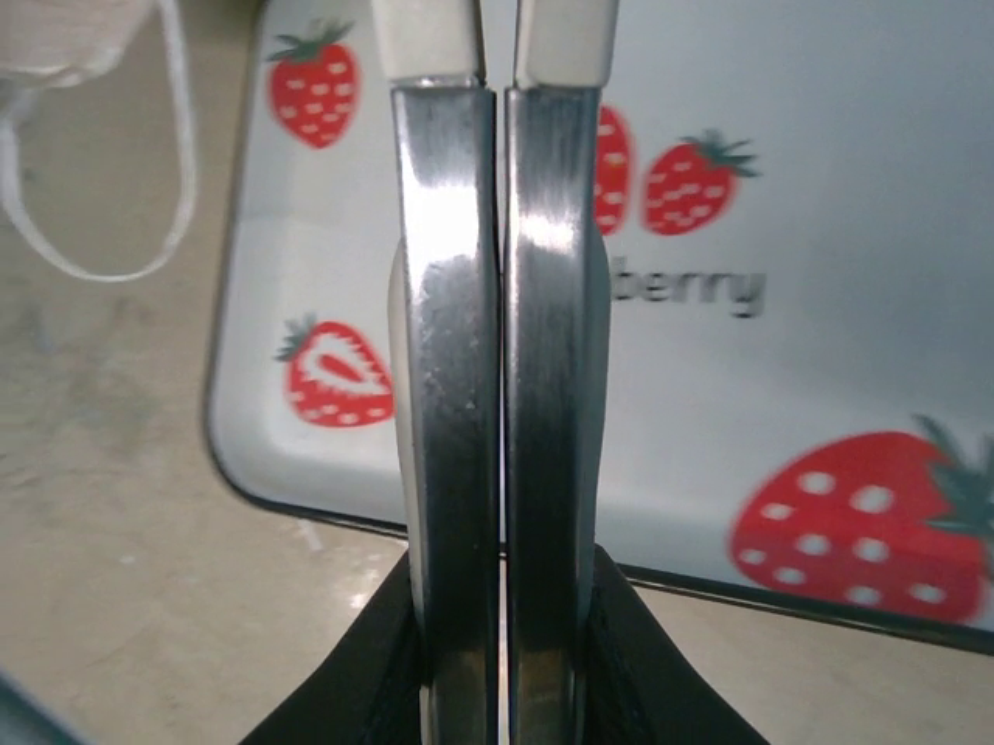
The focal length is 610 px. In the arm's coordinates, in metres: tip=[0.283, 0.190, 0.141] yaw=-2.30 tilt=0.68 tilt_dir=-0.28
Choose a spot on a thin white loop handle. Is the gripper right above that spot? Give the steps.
Thin white loop handle: pixel (95, 235)
Spot straight below the gripper: (506, 576)
Offset right in the image ≈ -0.291 m
Offset up in the image ≈ 0.138 m
Image right, in the arm's axes = (cos(yaw), sin(yaw)) = (cos(-2.30), sin(-2.30)) = (-0.666, -0.746)
Image up, in the arm's axes = (-sin(yaw), cos(yaw)) = (0.746, -0.666)
Move = offset right × image right + offset up × image up = -0.291 × (-0.666, -0.746) + 0.138 × (0.746, -0.666) = (0.297, 0.125) m
Goal = tip + move = (0.283, 0.190) + (0.297, 0.125) = (0.580, 0.315) m
Length of the move = √(0.297² + 0.125²) = 0.322 m
Lined up (within 0.02 m)? 0.322 ≥ 0.02, so no
